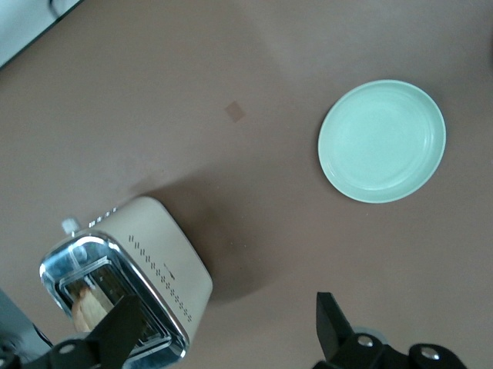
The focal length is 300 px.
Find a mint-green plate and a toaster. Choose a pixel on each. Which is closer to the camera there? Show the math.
Mint-green plate: pixel (382, 136), depth ≈ 49.6 cm
Toaster: pixel (134, 251), depth ≈ 43.4 cm
Depths: 43.4 < 49.6
Answer: toaster
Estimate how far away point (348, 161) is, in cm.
51.2
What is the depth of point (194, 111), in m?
0.526
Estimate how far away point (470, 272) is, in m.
0.552
